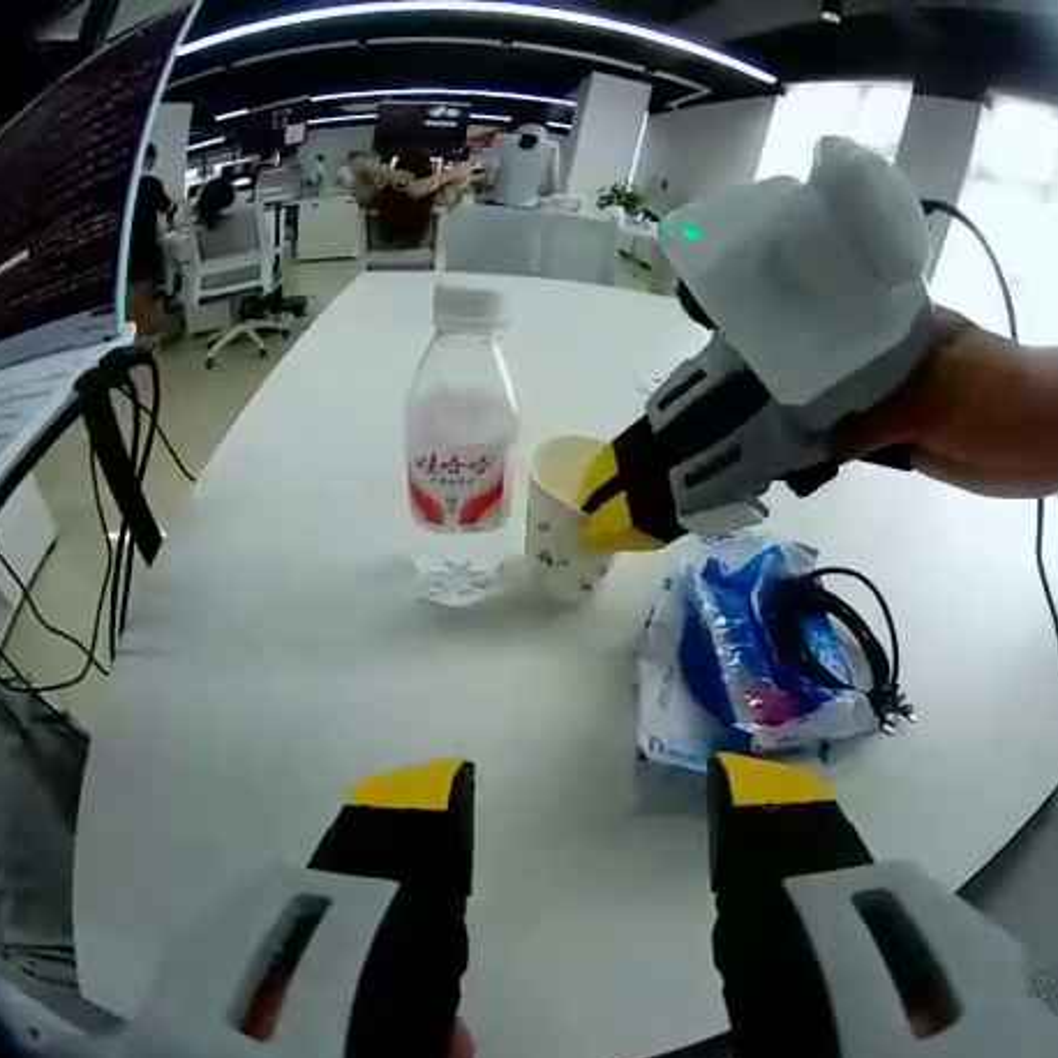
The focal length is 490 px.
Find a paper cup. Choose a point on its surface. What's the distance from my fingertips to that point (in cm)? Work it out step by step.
Where the fingertips would meet: at (583, 739), depth ≈ 12.4 cm
Paper cup: at (569, 571), depth ≈ 26.6 cm
Forward = object depth - fingertip depth = 26.6 - 12.4 = 14.2 cm
Right of the fingertips ≈ -1.0 cm
Down from the fingertips ≈ -4.0 cm
Distance = sqrt(forward^2 + right^2 + down^2) = sqrt(14.2^2 + (-1.0)^2 + (-4.0)^2) = 14.8 cm
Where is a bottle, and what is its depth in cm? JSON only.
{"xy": [463, 421], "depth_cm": 19.5}
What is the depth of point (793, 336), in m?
0.12
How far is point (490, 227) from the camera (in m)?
0.96
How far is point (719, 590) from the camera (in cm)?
29.3
